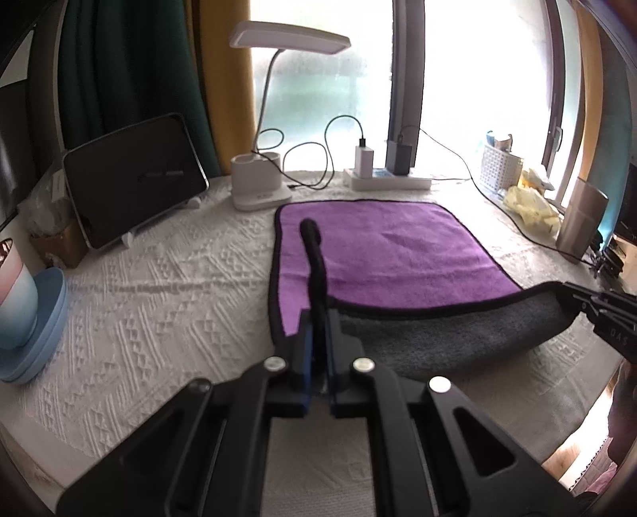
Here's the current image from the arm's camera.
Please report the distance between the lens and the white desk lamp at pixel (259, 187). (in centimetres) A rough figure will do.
The white desk lamp at pixel (259, 187) sits about 41cm away.
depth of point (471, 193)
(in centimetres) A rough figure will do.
Somewhere near 48cm.
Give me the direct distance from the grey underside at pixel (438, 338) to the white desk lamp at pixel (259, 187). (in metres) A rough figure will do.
Just about 0.37m.
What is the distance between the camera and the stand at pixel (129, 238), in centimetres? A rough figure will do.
30cm from the camera.
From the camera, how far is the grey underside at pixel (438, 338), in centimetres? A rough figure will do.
It's roughly 15cm from the lens.
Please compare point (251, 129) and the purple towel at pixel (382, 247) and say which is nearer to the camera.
Closer: the purple towel at pixel (382, 247)
